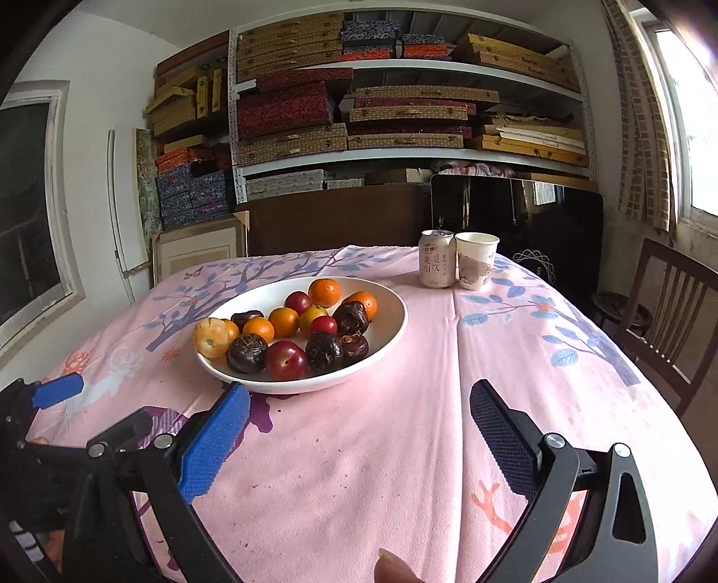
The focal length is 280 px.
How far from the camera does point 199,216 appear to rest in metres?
1.31

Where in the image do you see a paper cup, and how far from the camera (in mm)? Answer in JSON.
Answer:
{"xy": [477, 260], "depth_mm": 399}

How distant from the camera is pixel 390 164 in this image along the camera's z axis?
125.0 cm

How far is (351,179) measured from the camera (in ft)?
3.93

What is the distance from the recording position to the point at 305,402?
0.24 metres

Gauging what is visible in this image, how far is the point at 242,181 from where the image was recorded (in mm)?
1188

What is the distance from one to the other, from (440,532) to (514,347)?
0.22 m

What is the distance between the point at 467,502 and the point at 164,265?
1636 mm

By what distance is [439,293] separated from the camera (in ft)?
1.41

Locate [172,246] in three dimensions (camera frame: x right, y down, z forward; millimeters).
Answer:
(-1022, -321, 1226)

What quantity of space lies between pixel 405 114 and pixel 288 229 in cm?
76.5

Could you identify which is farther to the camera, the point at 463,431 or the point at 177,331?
the point at 177,331

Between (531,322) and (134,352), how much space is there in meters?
0.57

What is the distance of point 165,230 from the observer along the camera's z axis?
133.9 cm

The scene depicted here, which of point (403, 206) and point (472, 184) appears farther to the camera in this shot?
point (403, 206)

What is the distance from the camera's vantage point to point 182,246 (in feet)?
4.02

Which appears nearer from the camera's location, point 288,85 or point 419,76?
point 288,85

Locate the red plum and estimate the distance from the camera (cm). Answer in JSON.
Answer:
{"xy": [286, 360], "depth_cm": 23.8}

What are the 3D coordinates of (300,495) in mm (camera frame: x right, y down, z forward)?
(-41, 130, 155)
